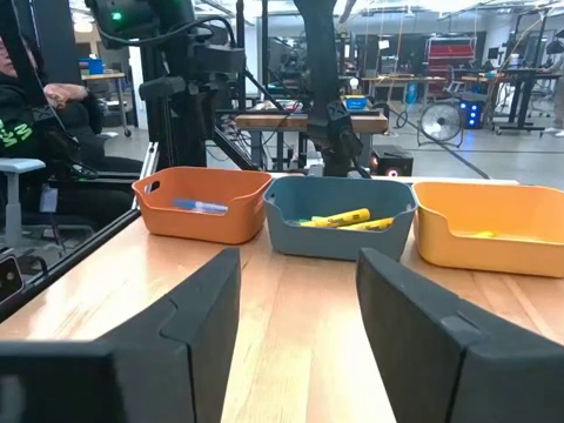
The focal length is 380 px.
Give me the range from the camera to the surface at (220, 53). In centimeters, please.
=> 55.8cm, roughly.
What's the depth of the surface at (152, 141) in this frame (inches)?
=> 31.3in.
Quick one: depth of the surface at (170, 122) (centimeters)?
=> Approximately 78.1cm.
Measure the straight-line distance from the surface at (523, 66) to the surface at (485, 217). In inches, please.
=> Estimated: 162.3in.
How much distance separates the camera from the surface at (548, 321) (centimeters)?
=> That's 41.3cm.
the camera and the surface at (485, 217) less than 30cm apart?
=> no
